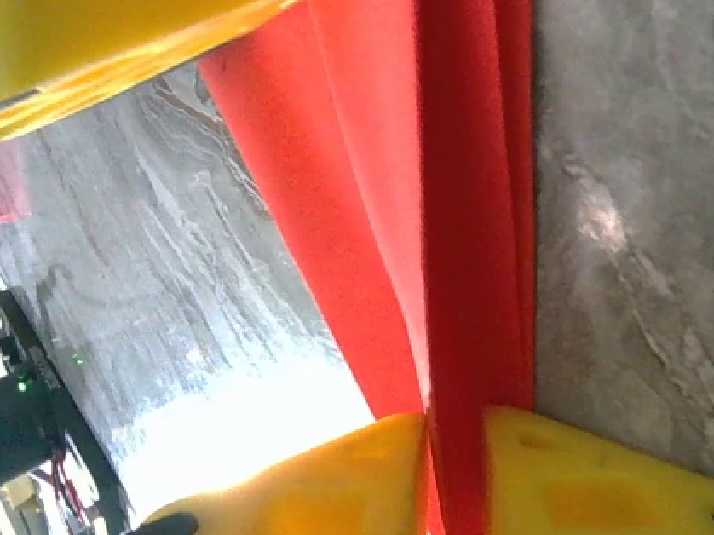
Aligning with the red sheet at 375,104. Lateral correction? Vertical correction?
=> 1.0 centimeters left and 4.6 centimeters up
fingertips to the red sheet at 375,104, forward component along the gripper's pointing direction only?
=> 1.1 centimeters
